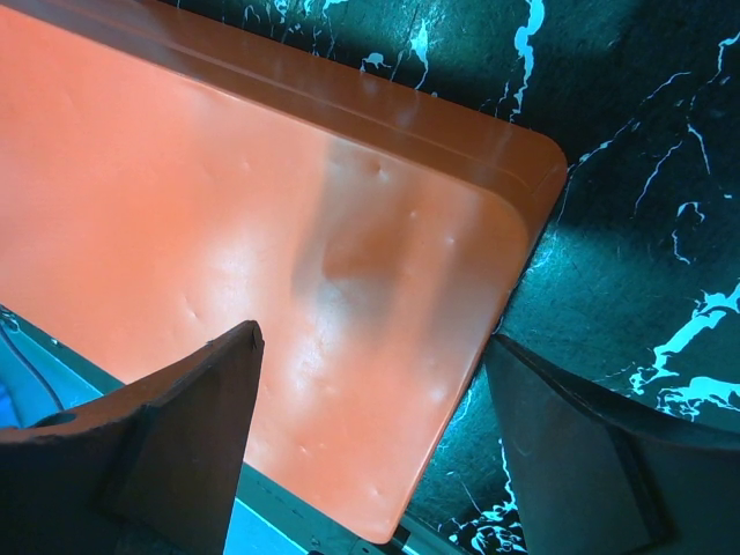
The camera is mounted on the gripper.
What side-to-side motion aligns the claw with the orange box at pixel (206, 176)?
5.9 centimeters to the left
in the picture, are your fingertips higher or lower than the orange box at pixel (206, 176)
Lower
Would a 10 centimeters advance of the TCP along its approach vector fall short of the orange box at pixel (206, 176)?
Nope
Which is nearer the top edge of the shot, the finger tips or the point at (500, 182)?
The point at (500, 182)
